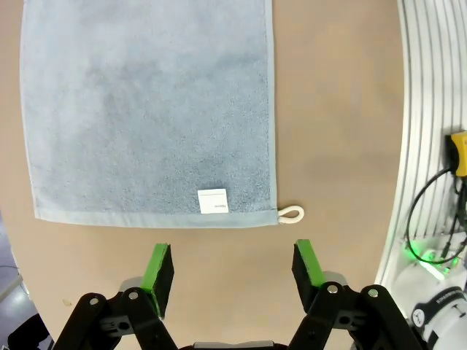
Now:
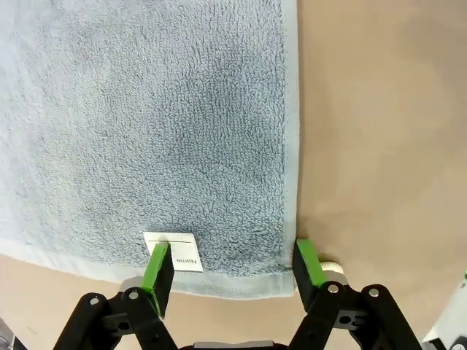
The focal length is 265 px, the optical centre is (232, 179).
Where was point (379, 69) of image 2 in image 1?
[310, 107]
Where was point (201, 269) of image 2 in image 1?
[227, 211]
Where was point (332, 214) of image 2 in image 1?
[293, 175]
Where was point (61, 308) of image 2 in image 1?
[117, 264]
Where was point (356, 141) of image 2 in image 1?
[301, 139]
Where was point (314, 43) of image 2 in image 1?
[280, 98]
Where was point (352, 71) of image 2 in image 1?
[297, 109]
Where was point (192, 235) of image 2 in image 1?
[224, 189]
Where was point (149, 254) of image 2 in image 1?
[199, 203]
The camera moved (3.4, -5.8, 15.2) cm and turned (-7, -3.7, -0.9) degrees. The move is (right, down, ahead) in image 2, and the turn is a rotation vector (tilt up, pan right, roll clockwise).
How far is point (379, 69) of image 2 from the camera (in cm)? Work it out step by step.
In image 1: (310, 107)
Lens distortion: too large to triangulate
Estimated depth: about 10.4 cm
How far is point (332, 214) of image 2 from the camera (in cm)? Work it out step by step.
In image 1: (293, 175)
Lens distortion: too large to triangulate
Estimated depth: about 13.6 cm
